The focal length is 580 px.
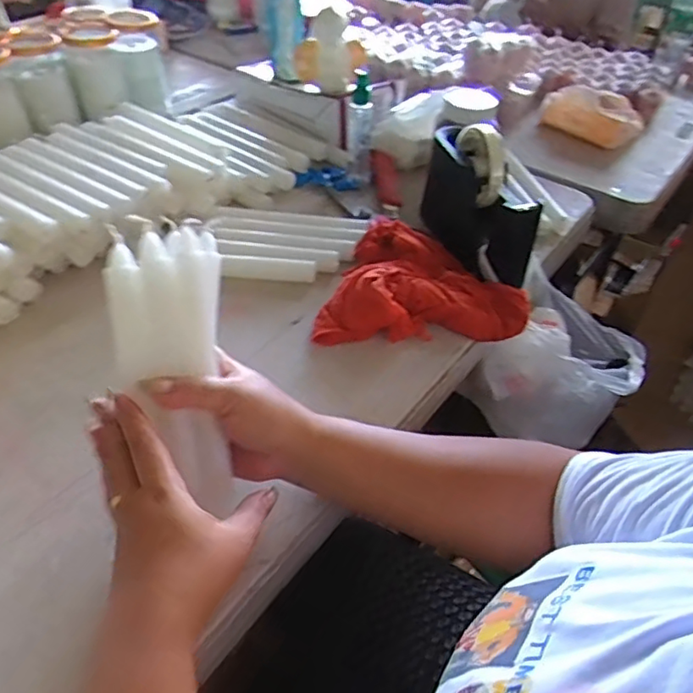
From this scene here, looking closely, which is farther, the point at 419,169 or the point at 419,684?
the point at 419,169

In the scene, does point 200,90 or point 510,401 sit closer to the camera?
point 510,401

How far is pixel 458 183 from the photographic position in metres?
0.634

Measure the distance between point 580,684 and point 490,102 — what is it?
663 millimetres

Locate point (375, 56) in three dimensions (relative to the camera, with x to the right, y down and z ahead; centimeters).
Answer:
(5.3, -52.4, 104.9)

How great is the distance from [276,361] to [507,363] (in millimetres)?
245

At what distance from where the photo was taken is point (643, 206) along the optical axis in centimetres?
80.8

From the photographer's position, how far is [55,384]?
0.516 meters

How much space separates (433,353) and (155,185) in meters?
0.338

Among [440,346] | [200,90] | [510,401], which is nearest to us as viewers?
[440,346]

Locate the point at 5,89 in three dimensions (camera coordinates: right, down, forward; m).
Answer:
(-0.438, -0.330, 0.745)

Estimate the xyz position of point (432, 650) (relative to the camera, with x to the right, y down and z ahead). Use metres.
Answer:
(0.073, 0.256, 0.490)

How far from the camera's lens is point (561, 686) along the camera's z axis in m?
0.222

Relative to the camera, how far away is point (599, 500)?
1.145 ft

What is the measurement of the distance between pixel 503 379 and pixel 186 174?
0.408 meters

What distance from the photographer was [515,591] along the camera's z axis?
31.4cm

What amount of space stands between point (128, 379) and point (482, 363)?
36.9 centimetres

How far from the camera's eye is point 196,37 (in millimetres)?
1254

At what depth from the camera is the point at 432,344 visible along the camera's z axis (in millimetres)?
562

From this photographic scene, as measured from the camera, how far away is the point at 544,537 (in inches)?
14.89

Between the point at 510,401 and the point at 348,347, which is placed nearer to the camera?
the point at 348,347

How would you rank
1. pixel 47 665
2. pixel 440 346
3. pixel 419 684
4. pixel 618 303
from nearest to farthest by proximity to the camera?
pixel 47 665, pixel 419 684, pixel 440 346, pixel 618 303

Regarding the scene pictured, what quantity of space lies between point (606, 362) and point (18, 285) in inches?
24.73
